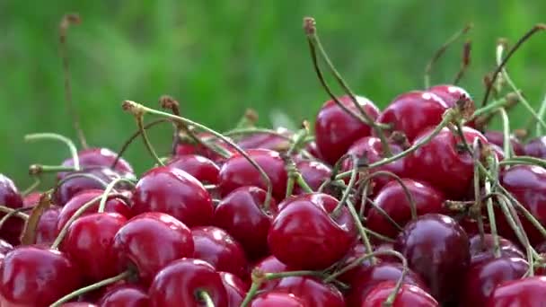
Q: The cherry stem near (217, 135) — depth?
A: Roughly 49.6 cm.
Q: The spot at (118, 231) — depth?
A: Roughly 46.7 cm.
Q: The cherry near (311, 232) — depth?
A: Roughly 45.3 cm.
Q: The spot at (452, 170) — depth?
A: Roughly 48.8 cm.
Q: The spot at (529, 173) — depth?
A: Roughly 48.1 cm.
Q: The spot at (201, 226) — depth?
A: Roughly 47.6 cm.
